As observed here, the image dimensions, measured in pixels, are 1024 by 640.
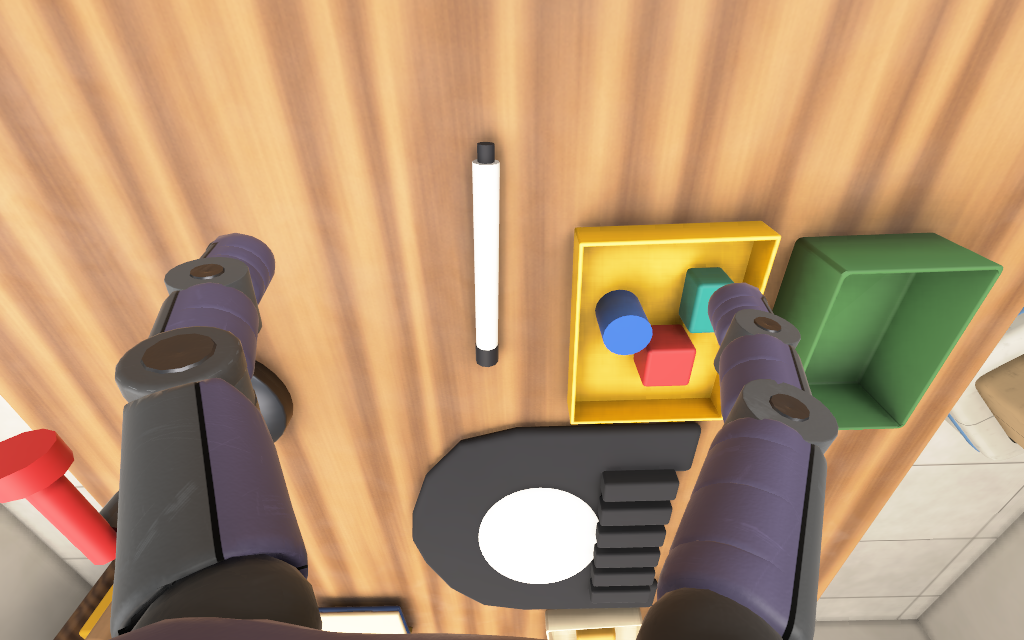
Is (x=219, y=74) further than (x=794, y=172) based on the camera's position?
No

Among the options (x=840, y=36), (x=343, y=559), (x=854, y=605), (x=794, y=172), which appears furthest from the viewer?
(x=854, y=605)

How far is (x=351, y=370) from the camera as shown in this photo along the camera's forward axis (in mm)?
351

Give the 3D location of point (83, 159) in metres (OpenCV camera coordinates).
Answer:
(-0.254, -0.095, 0.262)

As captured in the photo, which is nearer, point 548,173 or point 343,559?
point 548,173

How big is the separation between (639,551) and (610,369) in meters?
0.230

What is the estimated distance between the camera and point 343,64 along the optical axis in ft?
0.774

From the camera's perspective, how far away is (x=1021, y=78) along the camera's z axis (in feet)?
0.788

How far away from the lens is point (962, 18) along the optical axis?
0.739ft

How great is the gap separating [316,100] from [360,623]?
0.584 metres

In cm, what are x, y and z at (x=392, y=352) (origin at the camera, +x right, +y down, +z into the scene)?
(-9.2, 2.5, 34.2)

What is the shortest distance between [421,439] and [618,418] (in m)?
0.173

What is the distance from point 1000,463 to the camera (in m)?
1.635

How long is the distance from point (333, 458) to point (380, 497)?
0.222ft

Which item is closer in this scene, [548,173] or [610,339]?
[548,173]

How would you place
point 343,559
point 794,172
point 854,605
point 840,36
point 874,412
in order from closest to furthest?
point 840,36 → point 794,172 → point 874,412 → point 343,559 → point 854,605

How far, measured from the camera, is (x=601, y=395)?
1.190 feet

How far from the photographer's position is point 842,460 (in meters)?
0.412

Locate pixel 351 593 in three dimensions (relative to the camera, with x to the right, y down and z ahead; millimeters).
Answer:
(-198, 337, 547)

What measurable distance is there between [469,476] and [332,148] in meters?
0.291

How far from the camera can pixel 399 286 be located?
31.0 cm

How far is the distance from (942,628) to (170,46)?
3.425 meters

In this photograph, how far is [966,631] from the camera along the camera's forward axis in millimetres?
2053
